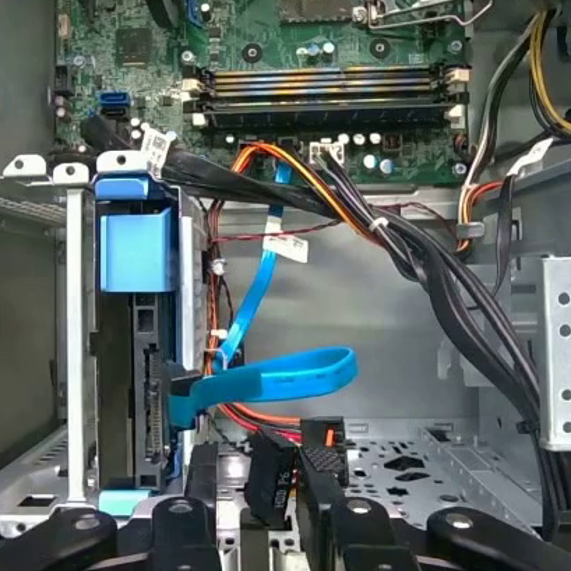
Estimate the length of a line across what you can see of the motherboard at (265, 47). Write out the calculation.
Actual span ≈ 24.2 cm
Endpoints: (57, 43), (465, 51)
Apparent span = √((465 - 57)² + (51 - 43)²) = 408 px
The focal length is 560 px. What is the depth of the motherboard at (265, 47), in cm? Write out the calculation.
Depth = focal length × actual span / apparent span = 560 × 24.2 / 408 = 33.2 cm
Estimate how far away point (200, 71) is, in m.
0.316
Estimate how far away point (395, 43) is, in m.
0.323
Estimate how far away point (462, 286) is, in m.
0.244
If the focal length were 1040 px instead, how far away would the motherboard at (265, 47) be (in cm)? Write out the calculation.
Depth = focal length × actual span / apparent span = 1040 × 24.2 / 408 = 61.7 cm
